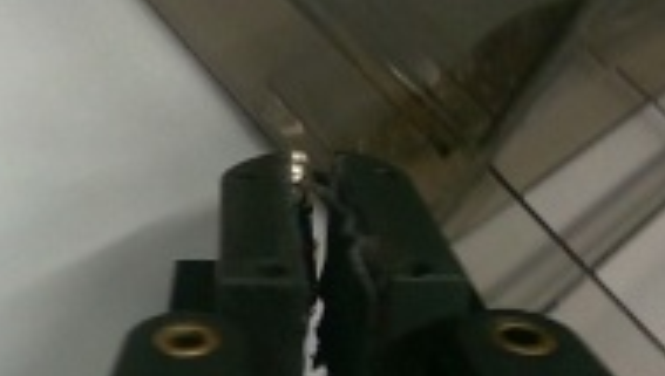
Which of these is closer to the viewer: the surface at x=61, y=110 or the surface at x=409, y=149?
the surface at x=409, y=149
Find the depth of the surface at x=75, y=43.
15.0 cm
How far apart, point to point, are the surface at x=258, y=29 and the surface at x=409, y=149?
3.8 cm
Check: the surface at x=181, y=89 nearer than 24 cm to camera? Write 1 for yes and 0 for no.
1
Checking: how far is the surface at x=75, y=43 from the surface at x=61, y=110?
1.7 cm
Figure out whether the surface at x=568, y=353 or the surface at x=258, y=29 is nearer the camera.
the surface at x=568, y=353
